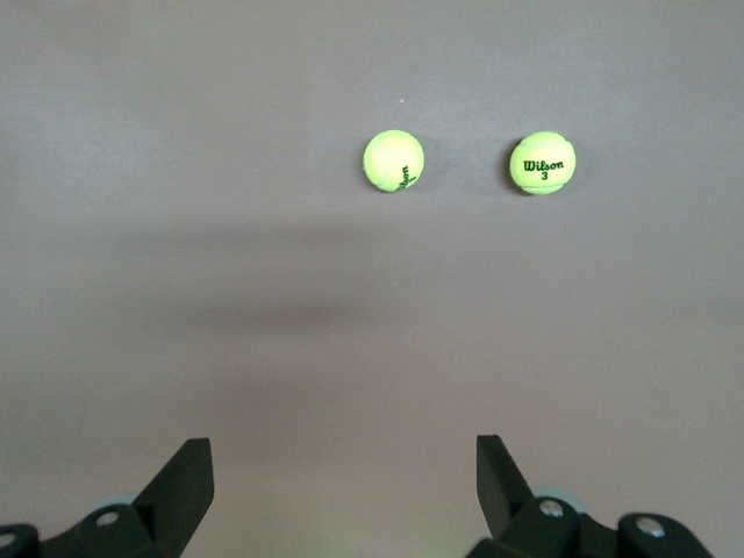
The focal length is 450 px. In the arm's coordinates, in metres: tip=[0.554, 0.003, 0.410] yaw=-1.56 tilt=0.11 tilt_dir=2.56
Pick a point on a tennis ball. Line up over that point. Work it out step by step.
Tennis ball: at (393, 154)
Spot straight below the gripper: (383, 260)
Offset right in the image ≈ 0.014 m
Offset up in the image ≈ 0.125 m
Image right, in the arm's axes = (cos(yaw), sin(yaw)) = (cos(-1.56), sin(-1.56)) = (0.011, -1.000)
Image up, in the arm's axes = (-sin(yaw), cos(yaw)) = (1.000, 0.011)
Move = offset right * image right + offset up * image up = 0.014 * (0.011, -1.000) + 0.125 * (1.000, 0.011) = (0.125, -0.013) m
Target = tip + move = (0.554, 0.003) + (0.125, -0.013) = (0.679, -0.010) m
Length of the move = sqrt(0.125^2 + (-0.013)^2) = 0.126 m
Lined up already (within 0.02 m)? 0.126 >= 0.02, so no
